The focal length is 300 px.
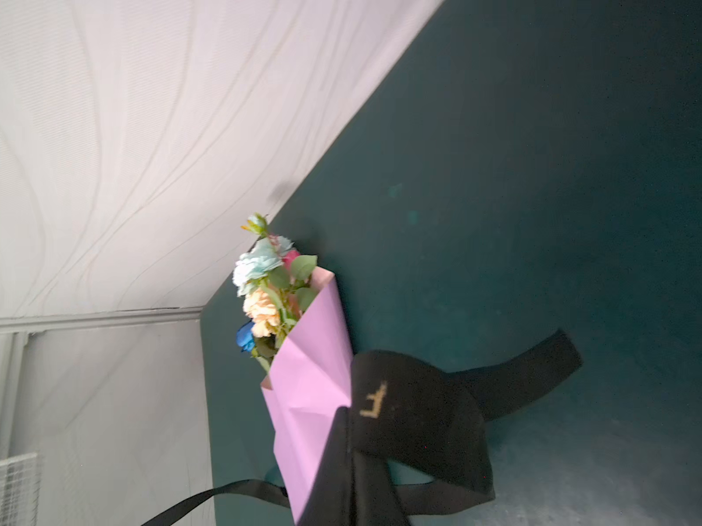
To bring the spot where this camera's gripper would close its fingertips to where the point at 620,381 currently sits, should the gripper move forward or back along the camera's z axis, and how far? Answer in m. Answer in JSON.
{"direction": "forward", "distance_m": 0.101}

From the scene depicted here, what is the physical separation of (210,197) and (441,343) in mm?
450

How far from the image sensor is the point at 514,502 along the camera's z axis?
0.242 metres

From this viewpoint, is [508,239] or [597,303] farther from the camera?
[508,239]

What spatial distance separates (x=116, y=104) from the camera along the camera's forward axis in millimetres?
333

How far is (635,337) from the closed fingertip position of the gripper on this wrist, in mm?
208

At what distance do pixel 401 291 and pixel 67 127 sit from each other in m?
0.428

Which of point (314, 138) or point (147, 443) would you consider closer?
point (314, 138)

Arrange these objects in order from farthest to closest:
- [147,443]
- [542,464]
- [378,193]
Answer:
1. [147,443]
2. [378,193]
3. [542,464]

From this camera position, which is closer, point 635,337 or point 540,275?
point 635,337

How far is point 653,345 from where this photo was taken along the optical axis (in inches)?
7.30

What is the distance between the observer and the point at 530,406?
23.5 cm

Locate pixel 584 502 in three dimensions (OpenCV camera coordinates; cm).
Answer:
(16.2, 15.6, 20.9)

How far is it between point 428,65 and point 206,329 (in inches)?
33.88

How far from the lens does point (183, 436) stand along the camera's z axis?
817 millimetres

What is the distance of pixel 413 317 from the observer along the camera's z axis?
0.323 metres

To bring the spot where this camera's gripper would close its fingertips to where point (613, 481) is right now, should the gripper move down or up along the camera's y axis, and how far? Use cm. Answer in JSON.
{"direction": "down", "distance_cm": 8.7}

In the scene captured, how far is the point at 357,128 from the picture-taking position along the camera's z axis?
16.02 inches

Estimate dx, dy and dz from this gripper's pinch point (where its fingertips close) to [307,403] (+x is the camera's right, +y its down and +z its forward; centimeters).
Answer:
(-5.5, 12.3, 29.2)

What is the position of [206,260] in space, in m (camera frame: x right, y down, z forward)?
(-0.349, -0.006, 0.717)

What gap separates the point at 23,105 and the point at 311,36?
1.026 feet

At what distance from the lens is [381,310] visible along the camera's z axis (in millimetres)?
358

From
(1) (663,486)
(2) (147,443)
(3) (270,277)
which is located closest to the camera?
(1) (663,486)

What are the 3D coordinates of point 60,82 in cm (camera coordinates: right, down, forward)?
(-29.9, -17.4, 29.8)

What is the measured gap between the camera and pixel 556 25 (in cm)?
23.1

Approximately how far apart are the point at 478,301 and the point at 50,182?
1.828ft

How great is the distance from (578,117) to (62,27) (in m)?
0.442
